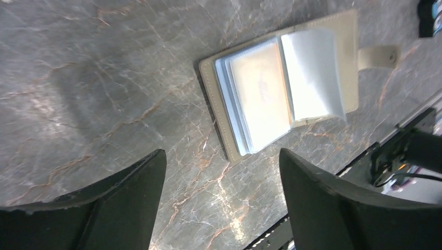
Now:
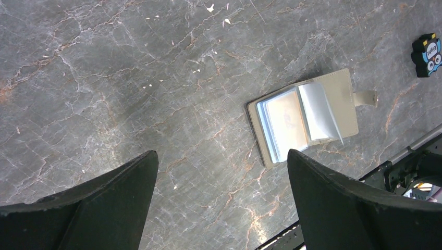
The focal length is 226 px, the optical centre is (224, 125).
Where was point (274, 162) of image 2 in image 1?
[242, 154]
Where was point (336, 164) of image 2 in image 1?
[323, 150]
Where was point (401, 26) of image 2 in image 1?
out of view
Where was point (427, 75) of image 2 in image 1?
[431, 35]
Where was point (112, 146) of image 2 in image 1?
out of view
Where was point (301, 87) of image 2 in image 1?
[285, 37]
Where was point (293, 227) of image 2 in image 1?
[267, 235]
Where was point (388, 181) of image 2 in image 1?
[374, 166]
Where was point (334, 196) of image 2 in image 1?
on the gripper
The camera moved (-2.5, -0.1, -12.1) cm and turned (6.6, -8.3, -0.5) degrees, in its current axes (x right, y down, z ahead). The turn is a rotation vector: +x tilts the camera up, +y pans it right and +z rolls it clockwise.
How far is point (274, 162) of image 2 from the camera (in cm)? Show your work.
Same point in image 1: (242, 154)
Lens distortion: small
Without the rotation = (242, 154) rotated by (-6.6, 8.3, 0.5) degrees = (276, 182)
Parallax in y = 182 - 162 = 20 px
Pixels from centre = 182 - 125 = 57 px
Depth = (focal length * move down - pixels from centre * move ahead) / parallax = (226 * (-0.1) - 57 * (-12.1)) / 20 = (-22.6 - (-689.7)) / 20 = 667.1 / 20 = 33.4 cm
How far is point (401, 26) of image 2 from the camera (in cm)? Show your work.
Same point in image 1: out of view, so can't triangulate
Depth ≈ 39.5 cm
